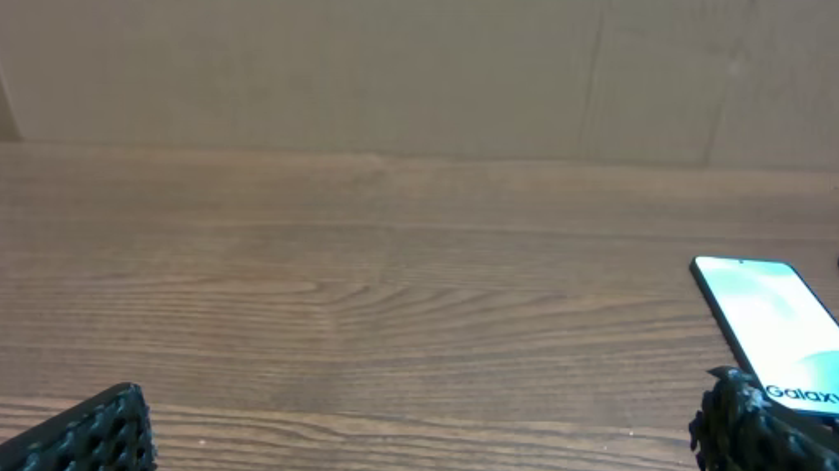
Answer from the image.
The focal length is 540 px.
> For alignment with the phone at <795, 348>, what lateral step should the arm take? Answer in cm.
Right: 24.6 centimeters.
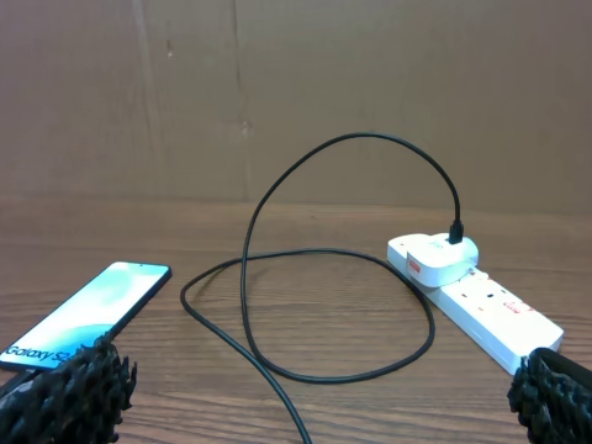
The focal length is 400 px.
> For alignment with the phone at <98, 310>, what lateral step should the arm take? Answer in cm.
Left: 22.6 centimeters.
